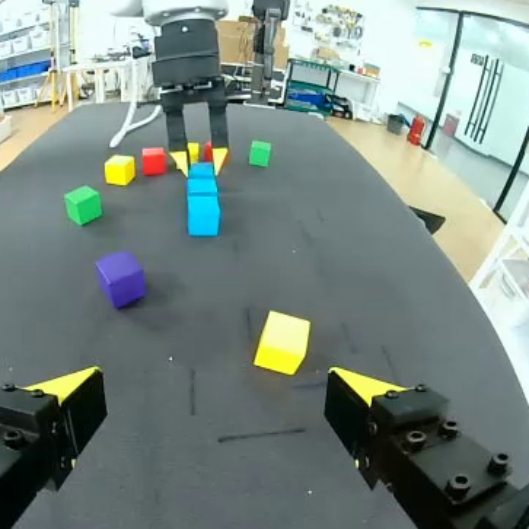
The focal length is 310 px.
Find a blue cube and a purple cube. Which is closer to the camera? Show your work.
Blue cube: pixel (203, 206), depth ≈ 30.5 cm
Purple cube: pixel (121, 274), depth ≈ 22.4 cm
Compare the depths: 22.4 < 30.5
Answer: purple cube
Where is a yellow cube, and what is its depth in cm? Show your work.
Pixel: (283, 341)
Opposite edges: (261, 337), (306, 350)
Size in pixels = √((306 − 261)² + (350 − 337)²) = 47 px
Real size ≈ 3.1 cm
Distance = focal length × real size / size in pixels = 310 × 3.1 / 47 = 20.4 cm
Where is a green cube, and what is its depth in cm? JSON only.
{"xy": [82, 203], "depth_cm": 29.7}
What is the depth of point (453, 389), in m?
0.20
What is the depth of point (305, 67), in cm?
359.0
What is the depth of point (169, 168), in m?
0.43
